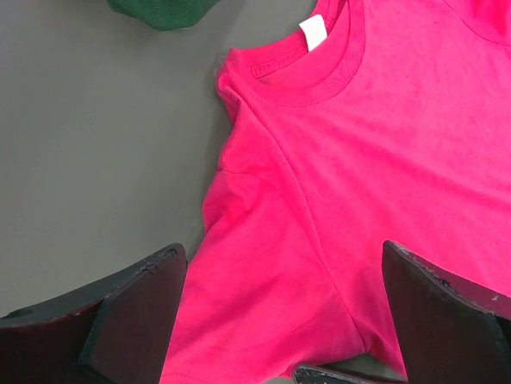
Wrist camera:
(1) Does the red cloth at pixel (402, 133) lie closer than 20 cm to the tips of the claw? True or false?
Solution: False
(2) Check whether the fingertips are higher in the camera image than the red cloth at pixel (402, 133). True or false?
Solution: False
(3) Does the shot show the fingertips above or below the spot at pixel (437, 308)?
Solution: Above
